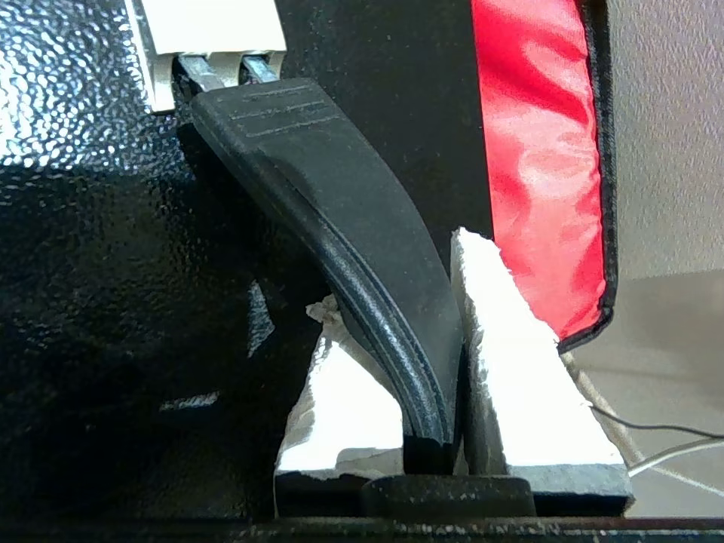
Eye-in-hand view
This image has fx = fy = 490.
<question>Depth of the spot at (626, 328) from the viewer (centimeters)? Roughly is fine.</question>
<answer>Roughly 39 cm</answer>
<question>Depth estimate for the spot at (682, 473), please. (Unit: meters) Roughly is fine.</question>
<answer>Roughly 0.51 m</answer>
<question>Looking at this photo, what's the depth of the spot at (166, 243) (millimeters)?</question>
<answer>Roughly 114 mm</answer>
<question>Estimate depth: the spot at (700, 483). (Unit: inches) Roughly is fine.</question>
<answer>Roughly 20 in</answer>
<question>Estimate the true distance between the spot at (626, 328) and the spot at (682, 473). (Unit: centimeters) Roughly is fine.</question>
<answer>Roughly 24 cm</answer>
